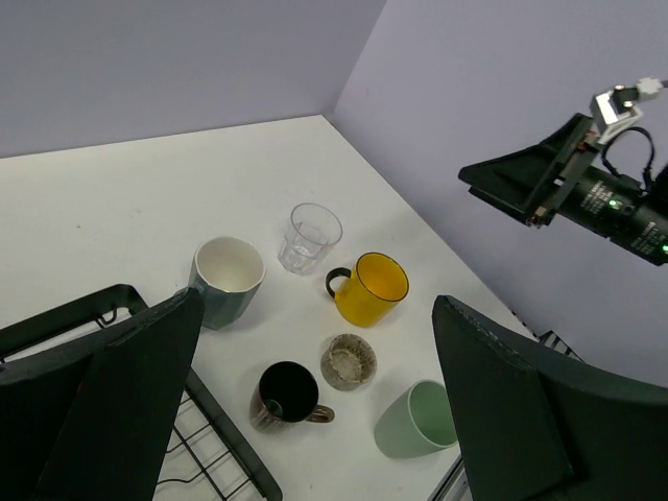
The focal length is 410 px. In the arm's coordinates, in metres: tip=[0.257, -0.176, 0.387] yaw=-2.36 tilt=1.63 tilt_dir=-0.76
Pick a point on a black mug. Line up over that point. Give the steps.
Black mug: at (286, 396)
Where the gripper would land: below the picture
Error right in the picture ≈ 0.091 m
Error up in the picture ≈ 0.118 m
Picture right, in the arm's axes = (cos(yaw), sin(yaw)) = (cos(-2.36), sin(-2.36)) = (-0.710, -0.704)
Picture up, in the arm's axes = (-sin(yaw), cos(yaw)) = (0.704, -0.710)
Move = error right * picture right + error up * picture up = 0.091 * (-0.710, -0.704) + 0.118 * (0.704, -0.710) = (0.018, -0.148) m
Target = tip + move = (0.257, -0.176) + (0.018, -0.148) = (0.275, -0.324) m
Distance to move = sqrt(0.018^2 + (-0.148)^2) = 0.149 m
Already lined up (within 0.02 m)? 0.149 >= 0.02, so no
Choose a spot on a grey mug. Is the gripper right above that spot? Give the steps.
Grey mug: at (228, 270)
Where the gripper would land: below the picture
Error right in the picture ≈ -0.012 m
Error up in the picture ≈ 0.245 m
Picture right, in the arm's axes = (cos(yaw), sin(yaw)) = (cos(-2.36), sin(-2.36)) = (-0.710, -0.704)
Picture up, in the arm's axes = (-sin(yaw), cos(yaw)) = (0.704, -0.710)
Move = error right * picture right + error up * picture up = -0.012 * (-0.710, -0.704) + 0.245 * (0.704, -0.710) = (0.181, -0.166) m
Target = tip + move = (0.257, -0.176) + (0.181, -0.166) = (0.438, -0.342) m
Distance to move = sqrt(0.181^2 + (-0.166)^2) = 0.246 m
Lined up (within 0.02 m)? 0.246 >= 0.02, so no
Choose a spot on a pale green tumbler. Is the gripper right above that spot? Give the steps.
Pale green tumbler: at (421, 437)
Where the gripper would land: below the picture
Error right in the picture ≈ 0.231 m
Error up in the picture ≈ 0.072 m
Picture right, in the arm's axes = (cos(yaw), sin(yaw)) = (cos(-2.36), sin(-2.36)) = (-0.710, -0.704)
Picture up, in the arm's axes = (-sin(yaw), cos(yaw)) = (0.704, -0.710)
Move = error right * picture right + error up * picture up = 0.231 * (-0.710, -0.704) + 0.072 * (0.704, -0.710) = (-0.113, -0.214) m
Target = tip + move = (0.257, -0.176) + (-0.113, -0.214) = (0.144, -0.390) m
Distance to move = sqrt((-0.113)^2 + (-0.214)^2) = 0.242 m
Lined up (within 0.02 m)? 0.242 >= 0.02, so no
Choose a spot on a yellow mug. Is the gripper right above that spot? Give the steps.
Yellow mug: at (358, 291)
Where the gripper would land: below the picture
Error right in the picture ≈ 0.172 m
Error up in the picture ≈ 0.274 m
Picture right, in the arm's axes = (cos(yaw), sin(yaw)) = (cos(-2.36), sin(-2.36)) = (-0.710, -0.704)
Picture up, in the arm's axes = (-sin(yaw), cos(yaw)) = (0.704, -0.710)
Move = error right * picture right + error up * picture up = 0.172 * (-0.710, -0.704) + 0.274 * (0.704, -0.710) = (0.071, -0.316) m
Target = tip + move = (0.257, -0.176) + (0.071, -0.316) = (0.328, -0.492) m
Distance to move = sqrt(0.071^2 + (-0.316)^2) = 0.324 m
Lined up (within 0.02 m)? 0.324 >= 0.02, so no
